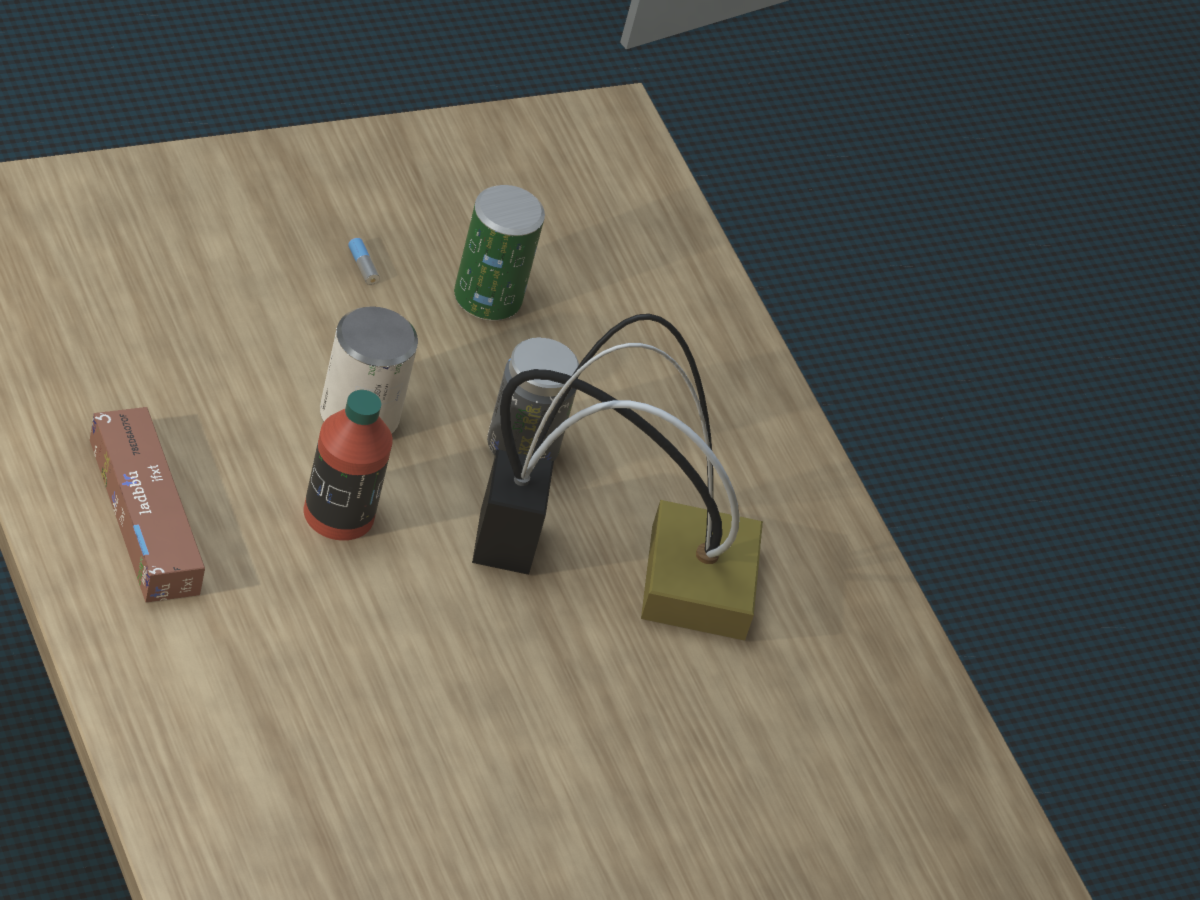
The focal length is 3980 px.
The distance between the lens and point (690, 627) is 3.54 meters.
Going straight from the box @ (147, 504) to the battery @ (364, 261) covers 0.41 meters.
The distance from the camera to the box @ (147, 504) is 3.47 meters.
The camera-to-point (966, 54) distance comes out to 5.22 meters.
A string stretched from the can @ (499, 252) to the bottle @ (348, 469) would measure 0.32 meters.
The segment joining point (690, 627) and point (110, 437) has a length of 0.54 meters.
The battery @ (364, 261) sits 3.76 meters from the camera.
